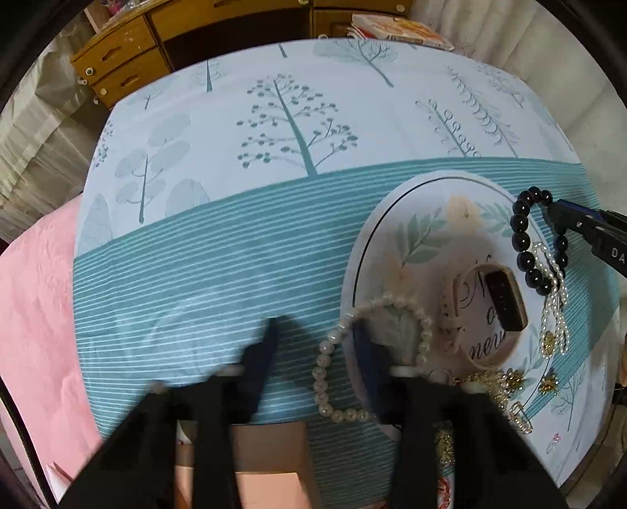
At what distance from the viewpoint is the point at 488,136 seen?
0.521 feet

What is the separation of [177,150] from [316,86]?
0.13m

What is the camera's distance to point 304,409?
0.388 ft

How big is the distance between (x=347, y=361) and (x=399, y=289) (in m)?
0.05

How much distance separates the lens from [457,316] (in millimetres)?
121

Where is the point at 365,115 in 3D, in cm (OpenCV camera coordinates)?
(4.1, -11.7, 15.9)

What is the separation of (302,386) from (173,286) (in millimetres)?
99

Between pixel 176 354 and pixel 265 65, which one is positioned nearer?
pixel 176 354

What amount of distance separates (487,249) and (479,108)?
16.9 cm

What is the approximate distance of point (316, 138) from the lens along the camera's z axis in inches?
6.03

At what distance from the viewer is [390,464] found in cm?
10.8

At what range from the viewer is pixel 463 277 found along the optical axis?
0.420 ft

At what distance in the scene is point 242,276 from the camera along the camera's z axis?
0.13 metres

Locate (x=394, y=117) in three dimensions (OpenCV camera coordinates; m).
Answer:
(0.067, -0.119, 0.159)

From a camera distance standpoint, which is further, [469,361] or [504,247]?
[504,247]

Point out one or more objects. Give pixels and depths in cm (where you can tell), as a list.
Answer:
- watch (506, 300): 11.4 cm
- white pearl bracelet (390, 300)
- pearl strand (555, 298)
- black beads (523, 239)

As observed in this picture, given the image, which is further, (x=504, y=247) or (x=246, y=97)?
(x=246, y=97)

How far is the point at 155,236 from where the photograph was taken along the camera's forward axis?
0.460ft
